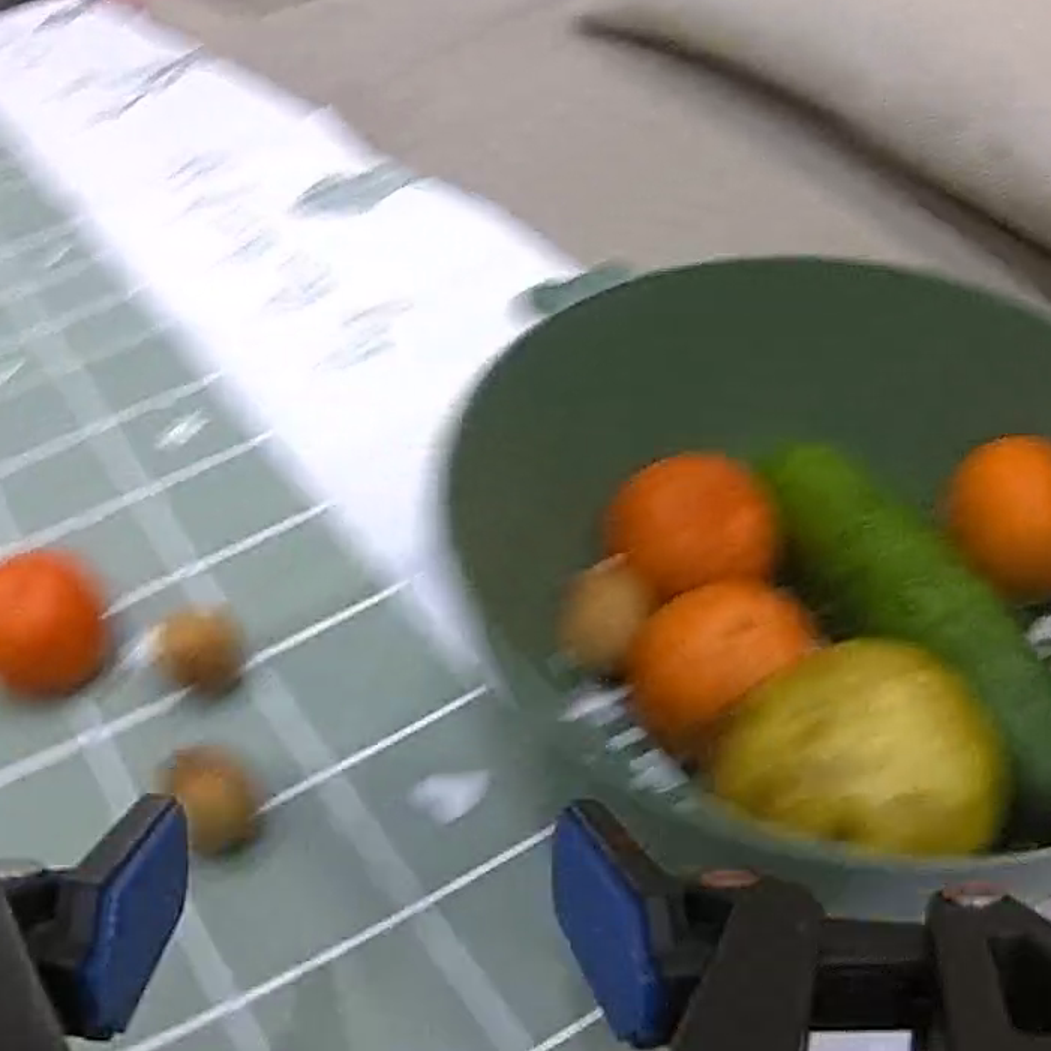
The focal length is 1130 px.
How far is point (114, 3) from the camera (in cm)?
92.2
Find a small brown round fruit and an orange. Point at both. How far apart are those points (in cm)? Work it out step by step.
Small brown round fruit: pixel (210, 780), depth ≈ 26.3 cm
Orange: pixel (693, 516), depth ≈ 28.2 cm
Offset across the image ≈ 13.7 cm
Depth offset = 28.2 − 26.3 = 1.9 cm
Total distance = √(offset across the image² + depth offset²) = √(13.7² + 1.9²) = 13.8 cm
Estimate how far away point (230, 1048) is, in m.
0.232
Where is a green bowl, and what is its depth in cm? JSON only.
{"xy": [901, 368], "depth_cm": 28.9}
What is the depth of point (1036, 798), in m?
0.206
